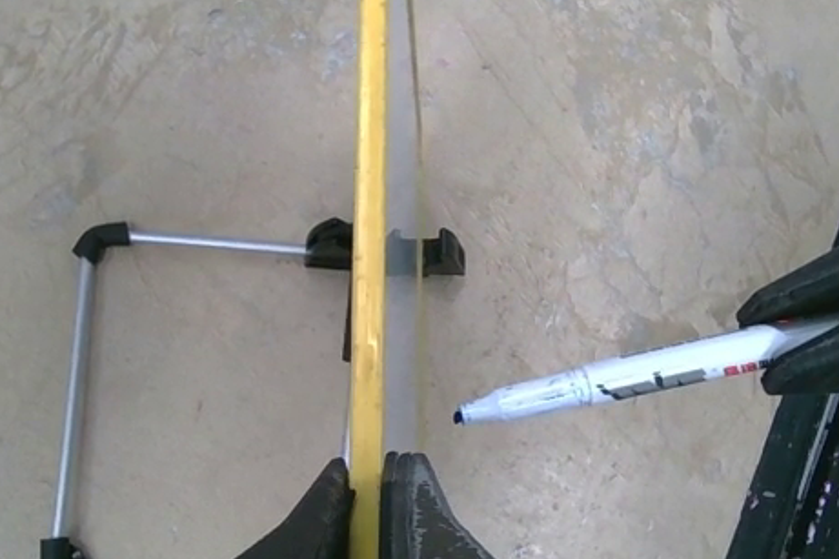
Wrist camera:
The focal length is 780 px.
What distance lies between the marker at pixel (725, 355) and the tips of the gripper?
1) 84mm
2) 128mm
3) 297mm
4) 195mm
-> 1
